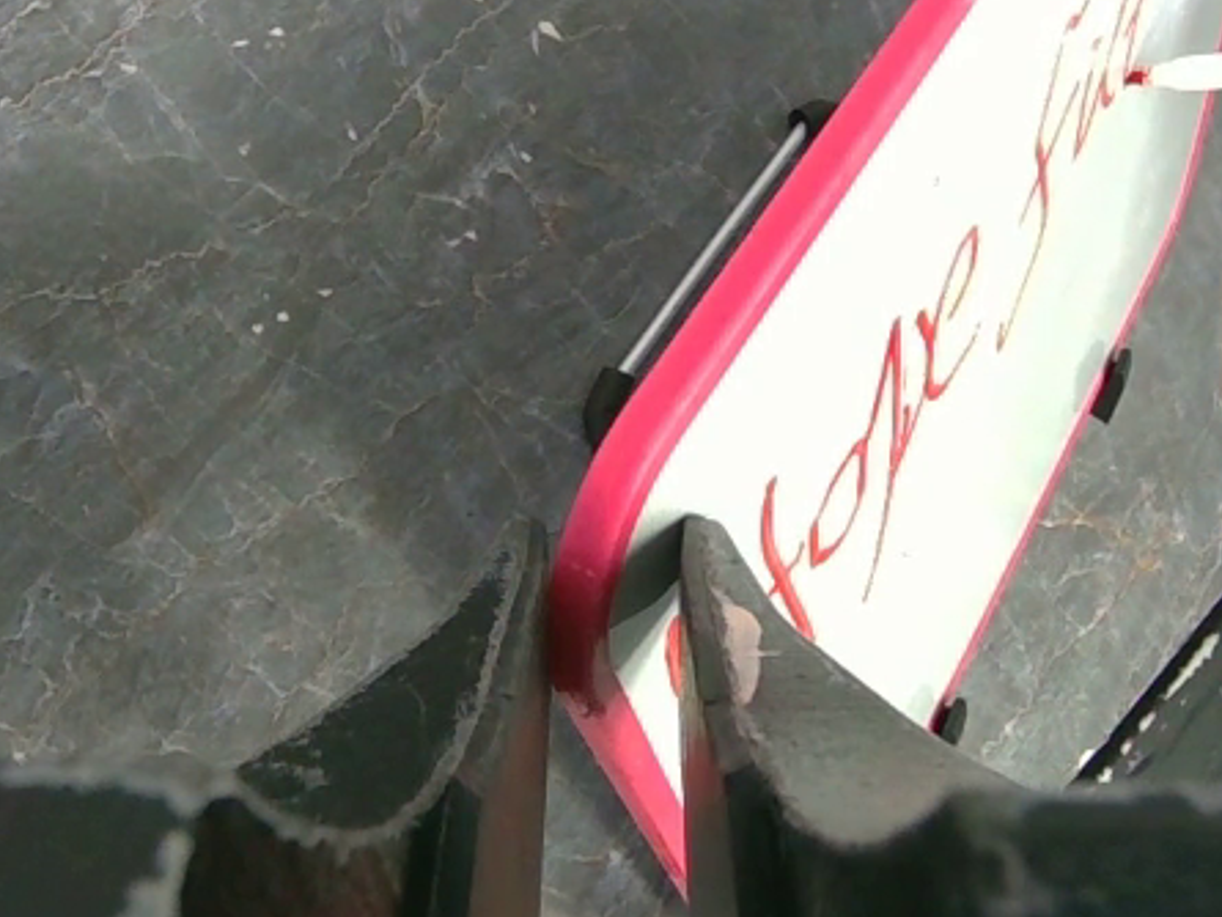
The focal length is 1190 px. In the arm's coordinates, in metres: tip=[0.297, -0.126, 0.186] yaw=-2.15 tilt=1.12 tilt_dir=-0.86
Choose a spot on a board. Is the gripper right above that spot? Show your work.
Board: at (855, 410)
Spot straight below the gripper: (269, 573)
Offset right in the image ≈ 0.050 m
Offset up in the image ≈ 0.022 m
Image right, in the arm's axes = (cos(yaw), sin(yaw)) = (cos(-2.15), sin(-2.15)) = (-0.547, -0.837)
Image up, in the arm's axes = (-sin(yaw), cos(yaw)) = (0.837, -0.547)
Move = offset right × image right + offset up × image up = 0.050 × (-0.547, -0.837) + 0.022 × (0.837, -0.547) = (-0.009, -0.054) m
Target = tip + move = (0.297, -0.126) + (-0.009, -0.054) = (0.288, -0.180) m
Distance to move = √((-0.009)² + (-0.054)²) = 0.055 m
Lined up (within 0.02 m)? 0.055 ≥ 0.02, so no
